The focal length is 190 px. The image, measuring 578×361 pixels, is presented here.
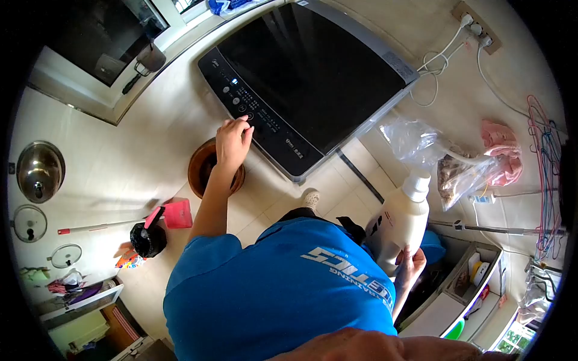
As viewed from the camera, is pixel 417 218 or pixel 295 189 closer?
pixel 417 218

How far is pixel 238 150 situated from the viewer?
392 mm

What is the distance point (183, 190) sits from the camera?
1276 mm

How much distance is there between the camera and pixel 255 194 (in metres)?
1.379

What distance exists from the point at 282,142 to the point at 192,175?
3.364ft

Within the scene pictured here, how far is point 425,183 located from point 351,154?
3.465ft

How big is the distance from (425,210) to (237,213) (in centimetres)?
126.6

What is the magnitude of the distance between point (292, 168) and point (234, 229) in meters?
1.096

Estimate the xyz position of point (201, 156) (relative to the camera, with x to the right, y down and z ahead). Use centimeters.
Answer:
(-61.6, -20.2, 114.7)

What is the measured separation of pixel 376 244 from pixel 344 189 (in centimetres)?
90.3

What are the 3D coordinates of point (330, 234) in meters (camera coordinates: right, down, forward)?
(0.065, 0.079, 0.295)

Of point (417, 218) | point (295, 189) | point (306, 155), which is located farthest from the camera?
point (295, 189)

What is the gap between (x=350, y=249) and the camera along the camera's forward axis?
0.283 m

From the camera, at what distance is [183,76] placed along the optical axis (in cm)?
59.7

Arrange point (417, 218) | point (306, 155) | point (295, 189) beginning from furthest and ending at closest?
point (295, 189) > point (306, 155) > point (417, 218)

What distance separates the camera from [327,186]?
1.299 meters

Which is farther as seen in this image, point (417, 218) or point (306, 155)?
point (306, 155)

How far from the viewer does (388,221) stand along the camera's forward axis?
369 millimetres

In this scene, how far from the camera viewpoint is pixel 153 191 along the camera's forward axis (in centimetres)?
104.6

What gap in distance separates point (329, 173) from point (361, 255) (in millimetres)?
1062

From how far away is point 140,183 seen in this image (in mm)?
891

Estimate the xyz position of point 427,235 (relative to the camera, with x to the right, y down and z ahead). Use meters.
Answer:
(1.025, 0.366, 1.080)
